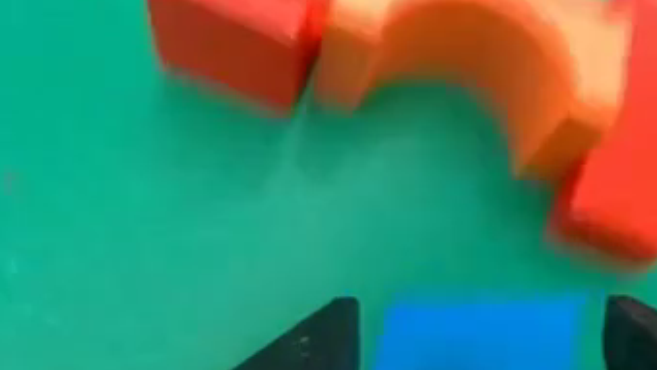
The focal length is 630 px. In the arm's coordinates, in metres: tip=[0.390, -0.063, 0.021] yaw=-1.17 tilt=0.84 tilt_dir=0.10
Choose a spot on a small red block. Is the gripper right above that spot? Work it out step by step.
Small red block: pixel (623, 190)
Spot straight below the gripper: (459, 346)
Error right in the image ~ 0.035 m
Error up in the image ~ 0.033 m
Image right, in the arm's axes = (cos(yaw), sin(yaw)) = (cos(-1.17), sin(-1.17)) = (0.390, -0.921)
Image up, in the arm's axes = (-sin(yaw), cos(yaw)) = (0.921, 0.390)
Move = error right * image right + error up * image up = 0.035 * (0.390, -0.921) + 0.033 * (0.921, 0.390) = (0.044, -0.019) m
Target = tip + move = (0.390, -0.063) + (0.044, -0.019) = (0.434, -0.082) m
Length of the move = sqrt(0.044**2 + (-0.019)**2) = 0.048 m
Lined up (within 0.02 m)? 0.048 >= 0.02, so no
